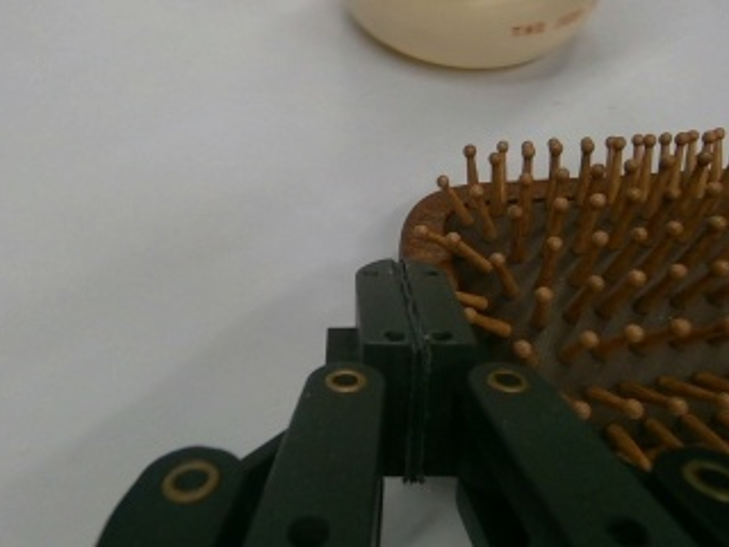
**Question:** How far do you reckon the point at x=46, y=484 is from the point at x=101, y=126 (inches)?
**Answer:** 4.6 in

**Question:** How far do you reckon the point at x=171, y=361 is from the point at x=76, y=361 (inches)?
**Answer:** 0.9 in

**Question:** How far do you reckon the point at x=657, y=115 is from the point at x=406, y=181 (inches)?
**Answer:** 4.0 in

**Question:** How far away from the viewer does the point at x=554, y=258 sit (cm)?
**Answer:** 11.2 cm

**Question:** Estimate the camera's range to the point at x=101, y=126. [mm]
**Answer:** 168 mm

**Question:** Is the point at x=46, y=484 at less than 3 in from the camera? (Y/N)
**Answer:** N

